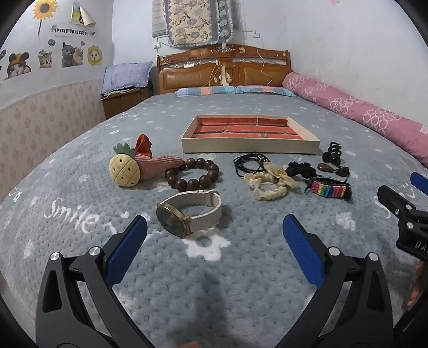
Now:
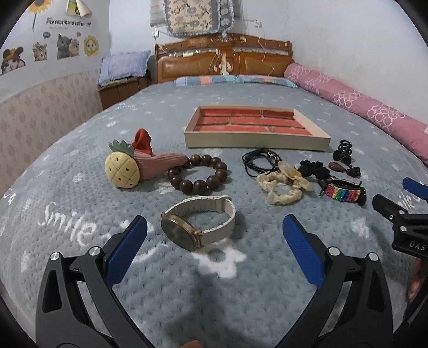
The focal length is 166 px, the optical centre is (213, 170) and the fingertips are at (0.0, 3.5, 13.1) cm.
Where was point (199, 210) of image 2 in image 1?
[190, 203]
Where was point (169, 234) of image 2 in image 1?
[164, 223]
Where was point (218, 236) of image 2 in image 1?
[205, 224]
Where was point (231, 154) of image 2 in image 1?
[224, 158]
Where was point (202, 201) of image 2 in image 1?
[194, 195]
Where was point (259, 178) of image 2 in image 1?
[246, 176]
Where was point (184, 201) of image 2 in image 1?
[177, 195]
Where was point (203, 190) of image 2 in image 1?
[196, 188]
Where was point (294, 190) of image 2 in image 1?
[279, 187]
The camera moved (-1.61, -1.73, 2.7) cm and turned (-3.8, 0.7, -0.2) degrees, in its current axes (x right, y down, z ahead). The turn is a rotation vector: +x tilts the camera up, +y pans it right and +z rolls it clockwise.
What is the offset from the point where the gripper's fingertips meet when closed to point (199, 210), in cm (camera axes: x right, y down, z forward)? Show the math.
Same point in image 1: (190, 203)
Lens distortion: small
Without the rotation = (190, 203) rotated by (3.8, -0.7, 0.2) degrees = (188, 192)
Disparity in y = 192 − 210 = -18 px
Pixels from centre = 192 − 170 = 22 px
Depth = (focal length × move down − pixels from centre × move ahead) / disparity = (166 × (-1.73) − 22 × 2.7) / (-18) = (-287.18 − 59.4) / (-18) = -346.58 / (-18) = 19.3 cm
Right of the camera ≈ -1.8 cm
Down from the camera ≈ 4.7 cm
Offset = (right, down, depth) − fingertips = (-1.8, 4.7, 19.3) − (0.0, 3.5, 13.1) = (-1.8, 1.2, 6.2) cm
Between the fingers? no
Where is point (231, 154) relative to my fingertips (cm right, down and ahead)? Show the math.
Same point in image 1: (224, 158)
Lens distortion: small
Without the rotation = (224, 158) rotated by (3.8, -0.7, 0.2) degrees = (222, 147)
Disparity in x = 222 − 231 = -9 px, too small to triangulate
Depth by eye ≈ 31.6 cm
Right of the camera = (x − centre x) × depth / focal length = (231 − 213) × 31.6 / 166 = 3.4 cm
Down from the camera = (y − centre y) × depth / focal length = (154 − 170) × 31.6 / 166 = -3.0 cm
Offset = (right, down, depth) − fingertips = (3.4, -3.0, 31.6) − (0.0, 3.5, 13.1) = (3.4, -6.5, 18.5) cm
Between the fingers? no
